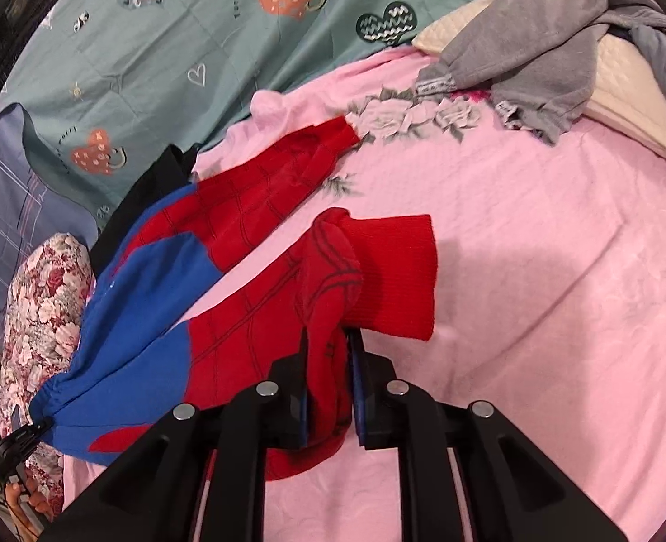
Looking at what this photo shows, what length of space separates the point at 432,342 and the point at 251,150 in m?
0.386

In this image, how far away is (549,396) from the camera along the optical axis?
109mm

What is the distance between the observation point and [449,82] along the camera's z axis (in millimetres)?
303

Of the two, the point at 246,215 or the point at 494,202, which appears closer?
the point at 494,202

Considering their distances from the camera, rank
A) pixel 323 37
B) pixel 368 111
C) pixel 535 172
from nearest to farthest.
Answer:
pixel 535 172, pixel 368 111, pixel 323 37

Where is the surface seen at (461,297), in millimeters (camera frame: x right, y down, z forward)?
(87, 18, 173)

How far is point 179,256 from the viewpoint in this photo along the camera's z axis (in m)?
0.318

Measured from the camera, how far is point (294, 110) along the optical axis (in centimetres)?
37.1

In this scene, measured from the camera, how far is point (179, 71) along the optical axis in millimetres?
401

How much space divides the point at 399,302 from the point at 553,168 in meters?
0.231

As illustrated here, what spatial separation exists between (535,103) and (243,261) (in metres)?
0.407

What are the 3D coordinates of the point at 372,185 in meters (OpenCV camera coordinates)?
(0.041, -0.088, 0.276)

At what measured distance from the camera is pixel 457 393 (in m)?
0.139

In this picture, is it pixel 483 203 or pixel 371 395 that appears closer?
pixel 371 395

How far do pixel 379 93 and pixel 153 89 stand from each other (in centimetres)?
47.5

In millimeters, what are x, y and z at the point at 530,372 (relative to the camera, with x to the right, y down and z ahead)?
(114, 60, 124)

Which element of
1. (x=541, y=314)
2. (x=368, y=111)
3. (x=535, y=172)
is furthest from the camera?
(x=368, y=111)

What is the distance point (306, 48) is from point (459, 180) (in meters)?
0.449

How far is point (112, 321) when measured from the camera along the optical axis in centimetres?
29.1

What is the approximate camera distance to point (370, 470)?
0.132 metres

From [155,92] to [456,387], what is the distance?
0.694 meters

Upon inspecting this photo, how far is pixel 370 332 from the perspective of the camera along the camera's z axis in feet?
0.618

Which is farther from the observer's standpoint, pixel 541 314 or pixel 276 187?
pixel 276 187
